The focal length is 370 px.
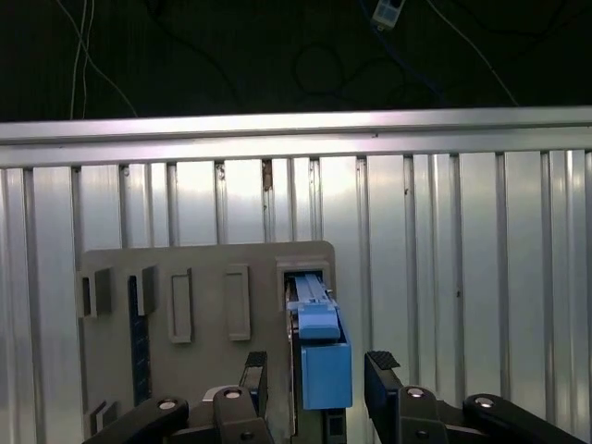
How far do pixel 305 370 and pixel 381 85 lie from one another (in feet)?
3.624

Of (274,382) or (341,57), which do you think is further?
(341,57)

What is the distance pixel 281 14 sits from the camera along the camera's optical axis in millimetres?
1093

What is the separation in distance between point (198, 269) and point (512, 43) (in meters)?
1.257

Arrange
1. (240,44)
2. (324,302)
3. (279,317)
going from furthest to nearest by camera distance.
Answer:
(240,44)
(279,317)
(324,302)

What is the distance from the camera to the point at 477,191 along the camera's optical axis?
31.1cm

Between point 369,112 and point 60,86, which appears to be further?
point 60,86

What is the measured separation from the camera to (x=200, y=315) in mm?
299

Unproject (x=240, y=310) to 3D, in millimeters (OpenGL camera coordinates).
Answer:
(-43, -67, -292)

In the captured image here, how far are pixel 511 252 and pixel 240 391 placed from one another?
0.941 ft

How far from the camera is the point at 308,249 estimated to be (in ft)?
0.991

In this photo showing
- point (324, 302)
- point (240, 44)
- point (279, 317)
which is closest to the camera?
point (324, 302)

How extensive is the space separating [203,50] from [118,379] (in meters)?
1.040

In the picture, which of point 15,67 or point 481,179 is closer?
point 481,179

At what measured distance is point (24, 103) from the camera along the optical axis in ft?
3.621

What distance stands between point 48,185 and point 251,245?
177mm

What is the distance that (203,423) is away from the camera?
110mm

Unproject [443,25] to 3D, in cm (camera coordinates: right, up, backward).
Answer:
(45.5, 61.0, -110.5)

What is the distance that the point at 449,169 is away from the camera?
0.311 m

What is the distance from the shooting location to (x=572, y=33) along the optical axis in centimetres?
111.7

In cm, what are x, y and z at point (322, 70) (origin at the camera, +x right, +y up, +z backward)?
(8.6, 46.8, -110.3)

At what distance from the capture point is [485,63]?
111.1cm

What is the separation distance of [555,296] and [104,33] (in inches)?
50.94
